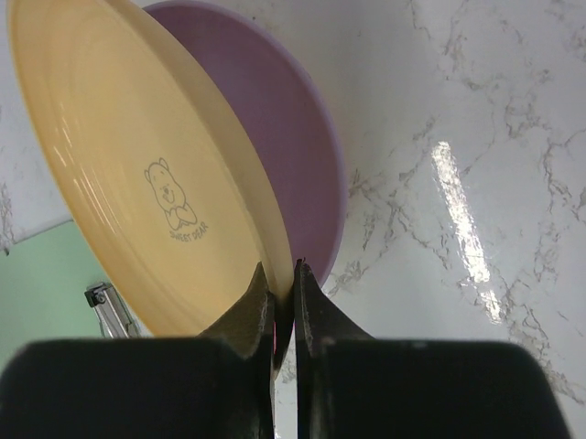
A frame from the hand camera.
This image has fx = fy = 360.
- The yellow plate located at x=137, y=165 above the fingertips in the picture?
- yes
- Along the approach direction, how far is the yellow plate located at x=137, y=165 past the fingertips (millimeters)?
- 53 millimeters
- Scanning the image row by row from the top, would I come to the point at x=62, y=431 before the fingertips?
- no
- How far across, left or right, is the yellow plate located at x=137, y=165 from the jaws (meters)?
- 0.072 meters to the left
